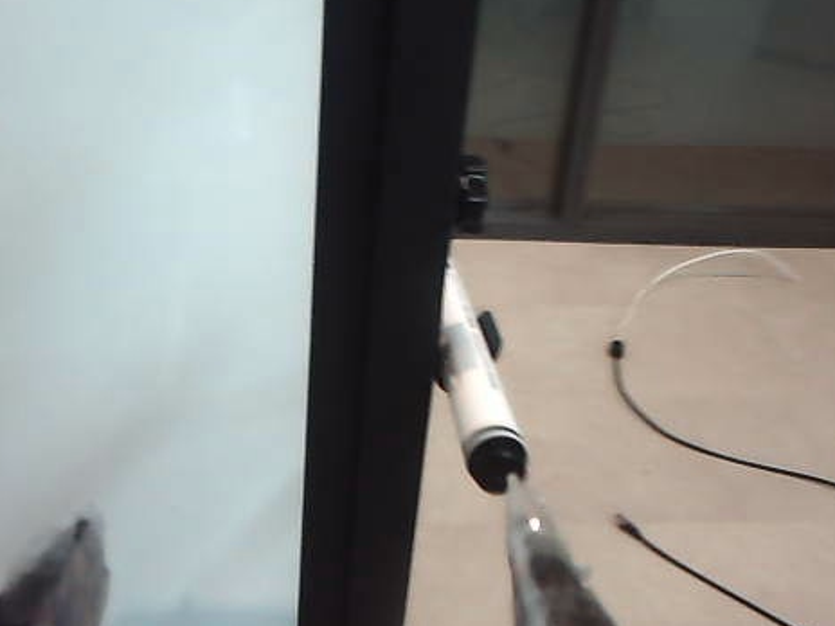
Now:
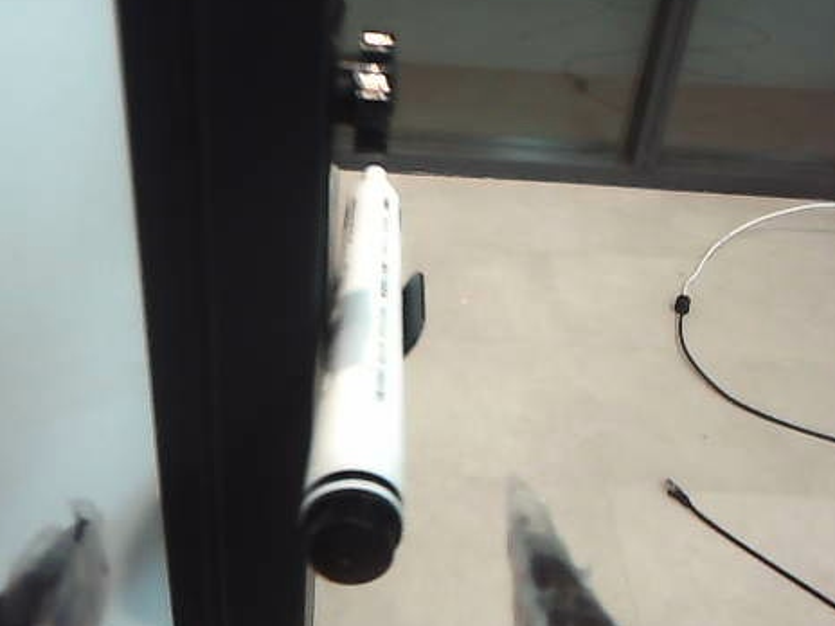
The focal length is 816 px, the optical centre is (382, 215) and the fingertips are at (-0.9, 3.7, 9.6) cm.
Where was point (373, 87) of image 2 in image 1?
[475, 190]
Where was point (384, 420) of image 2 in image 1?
[500, 399]
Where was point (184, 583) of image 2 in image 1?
[313, 558]
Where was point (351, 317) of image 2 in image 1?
[458, 340]
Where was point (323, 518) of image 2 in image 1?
[483, 453]
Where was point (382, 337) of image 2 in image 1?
[481, 351]
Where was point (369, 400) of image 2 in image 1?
[489, 388]
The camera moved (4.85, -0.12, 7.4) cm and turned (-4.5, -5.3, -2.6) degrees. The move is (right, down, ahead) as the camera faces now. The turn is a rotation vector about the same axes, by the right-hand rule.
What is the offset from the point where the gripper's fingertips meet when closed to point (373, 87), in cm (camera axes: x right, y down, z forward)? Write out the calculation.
Same point in image 1: (475, 190)
Lens distortion: small
Without the rotation = (475, 190) rotated by (4.5, 5.3, 2.6) degrees = (556, 131)
Shift in x = 556 − 373 = 183 px
Pixels from centre = 556 − 382 = 174 px
Depth = (focal length × move right − pixels from centre × move ahead) ÷ shift = (816 × 4.85 − 174 × 7.4) ÷ 183 = (3957.6 − 1287.6) ÷ 183 = 2670 ÷ 183 = 14.6 cm
Right of the camera = (x − centre x) × depth ÷ focal length = (373 − 382) × 14.6 ÷ 816 = -0.2 cm
Down from the camera = (y − centre y) × depth ÷ focal length = (87 − 215) × 14.6 ÷ 816 = -2.3 cm
From the fingertips = (right, down, depth) − fingertips = (-0.2, -2.3, 14.6) − (-0.9, 3.7, 9.6) = (0.7, -6.0, 5.0) cm
If I closed now, would that point be between the fingertips? no
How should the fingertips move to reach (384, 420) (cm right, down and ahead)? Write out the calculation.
Same point in image 1: (500, 399)
Lens distortion: small
Without the rotation = (500, 399) rotated by (4.5, 5.3, 2.6) degrees = (569, 342)
Shift in x = 569 − 384 = 185 px
Pixels from centre = 569 − 382 = 187 px
Depth = (focal length × move right − pixels from centre × move ahead) ÷ shift = (816 × 4.85 − 187 × 7.4) ÷ 185 = (3957.6 − 1383.8) ÷ 185 = 2573.8 ÷ 185 = 13.9 cm
Right of the camera = (x − centre x) × depth ÷ focal length = (384 − 382) × 13.9 ÷ 816 = 0.0 cm
Down from the camera = (y − centre y) × depth ÷ focal length = (420 − 215) × 13.9 ÷ 816 = 3.5 cm
From the fingertips = (right, down, depth) − fingertips = (0.0, 3.5, 13.9) − (-0.9, 3.7, 9.6) = (0.9, -0.2, 4.3) cm
If I closed now, would that point be between the fingertips? no
